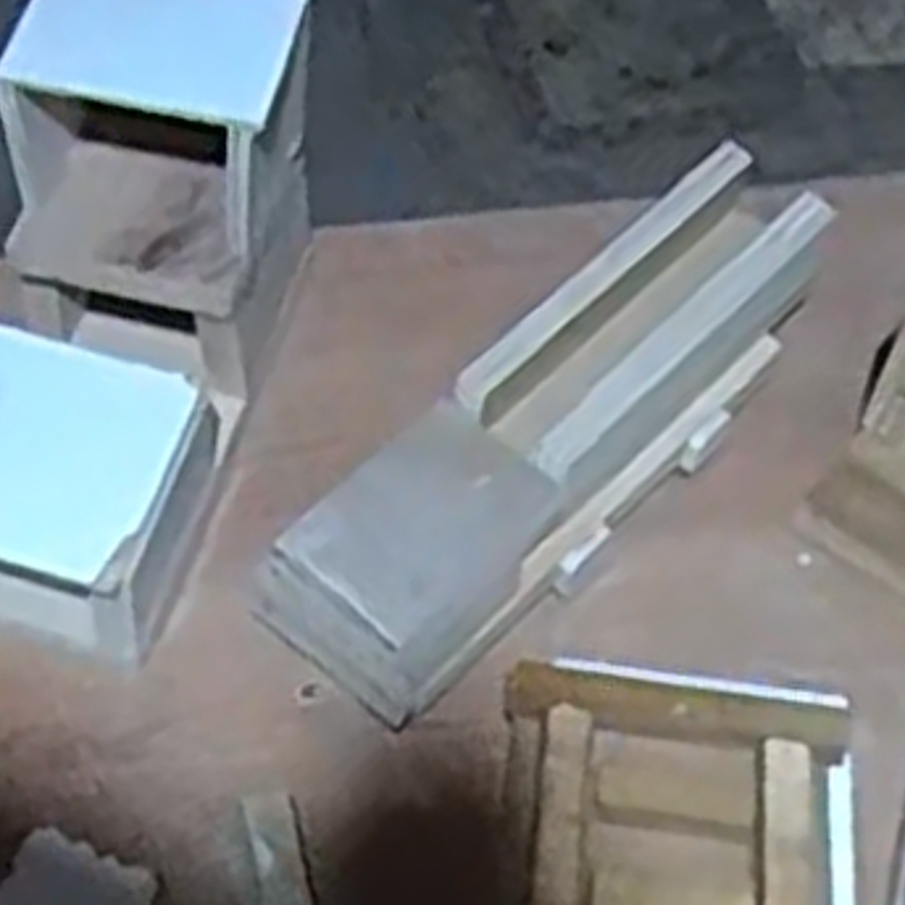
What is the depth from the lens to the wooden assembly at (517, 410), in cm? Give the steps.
Edges: (308, 661), (824, 198)
Actual span parallel to the image plane ≈ 29.5 cm
Span in the image = √((824 - 308)² + (661 - 198)²) = 693 px
Focal length ≈ 1830 px
Depth = focal length × actual span / span in the image = 1830 × 29.5 / 693 = 77.9 cm
